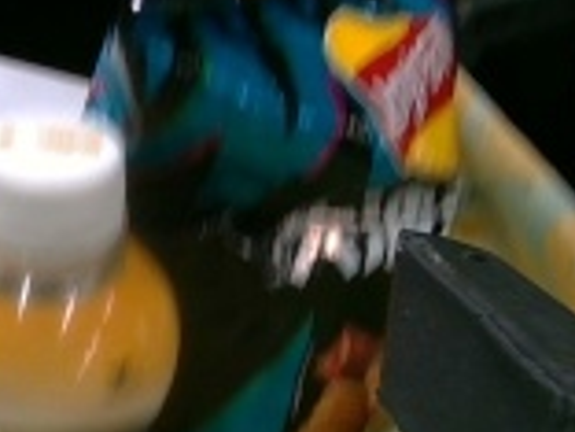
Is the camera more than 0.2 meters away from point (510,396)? no
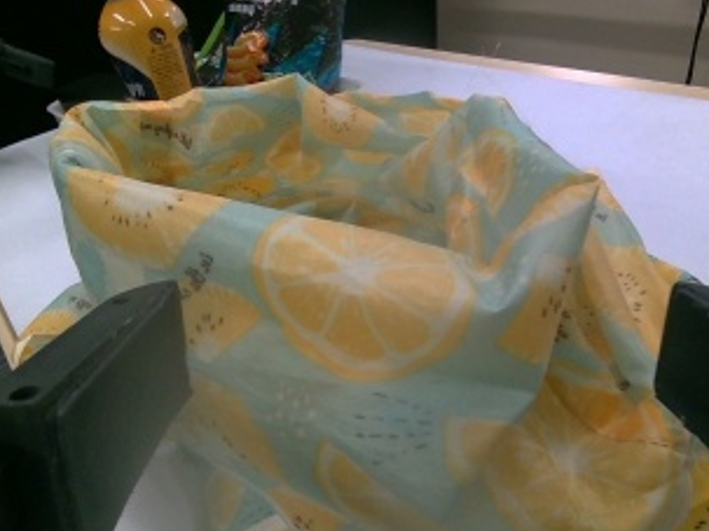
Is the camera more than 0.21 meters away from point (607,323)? no
